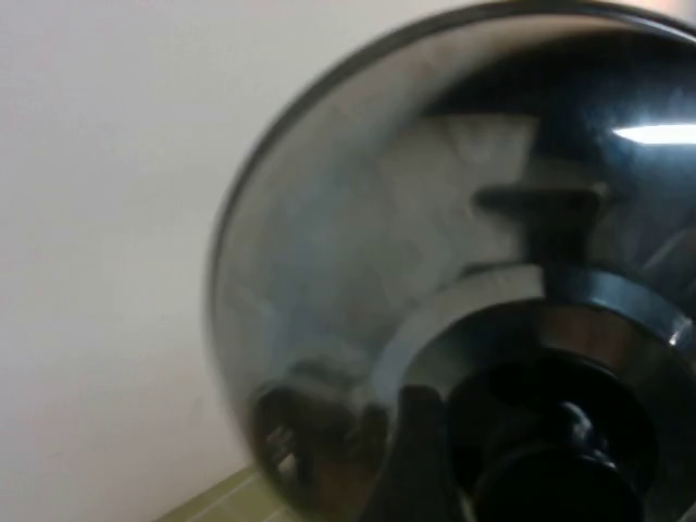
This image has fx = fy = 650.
What's the depth of the spot at column 175, row 90 in this frame (mm)? Reply in plain English.

I'd estimate 440mm.

distance camera the spot at column 260, row 65
Measure in mm. Reply in plain English.

It's roughly 492mm from the lens.

Please give distance of the spot at column 260, row 65 from the spot at column 175, row 90. Measure in mm. Reply in plain English.

The distance is about 79mm.

